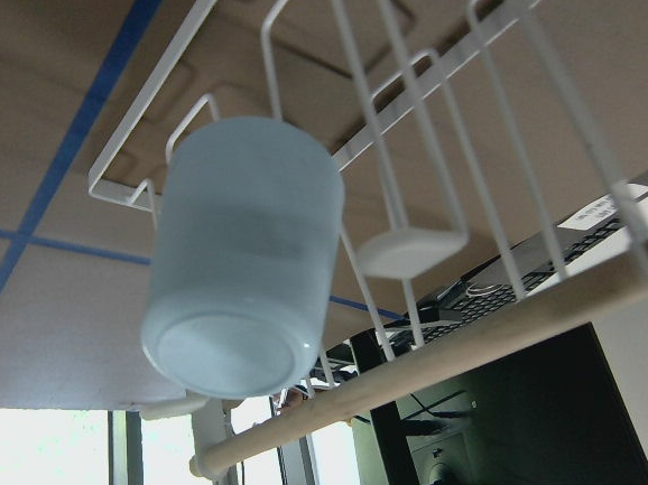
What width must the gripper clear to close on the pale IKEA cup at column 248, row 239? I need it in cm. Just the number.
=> 5.9
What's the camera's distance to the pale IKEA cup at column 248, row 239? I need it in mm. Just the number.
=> 156
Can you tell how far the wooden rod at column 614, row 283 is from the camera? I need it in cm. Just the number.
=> 13.4
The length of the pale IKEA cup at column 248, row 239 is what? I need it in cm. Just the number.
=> 9.9
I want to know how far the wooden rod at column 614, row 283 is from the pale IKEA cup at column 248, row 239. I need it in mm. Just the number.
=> 100
